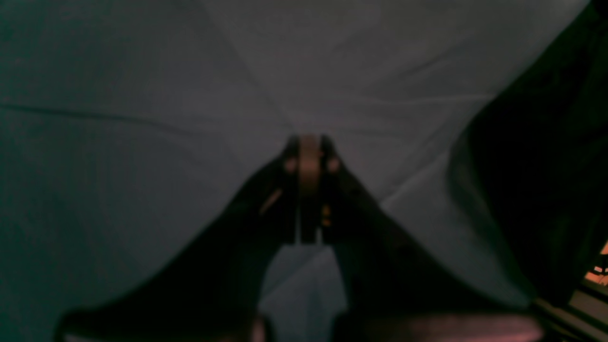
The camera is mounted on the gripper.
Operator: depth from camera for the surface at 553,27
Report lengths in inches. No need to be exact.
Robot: Around 7 in.
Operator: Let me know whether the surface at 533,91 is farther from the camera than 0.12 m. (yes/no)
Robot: Yes.
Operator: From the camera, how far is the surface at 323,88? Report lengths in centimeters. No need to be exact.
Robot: Close to 16 cm.
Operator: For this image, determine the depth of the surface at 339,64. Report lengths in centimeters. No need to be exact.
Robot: It's 16 cm away.
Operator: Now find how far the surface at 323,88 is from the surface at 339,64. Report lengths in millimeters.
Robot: Estimated: 18 mm.
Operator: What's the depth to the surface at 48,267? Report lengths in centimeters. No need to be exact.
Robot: Close to 15 cm.
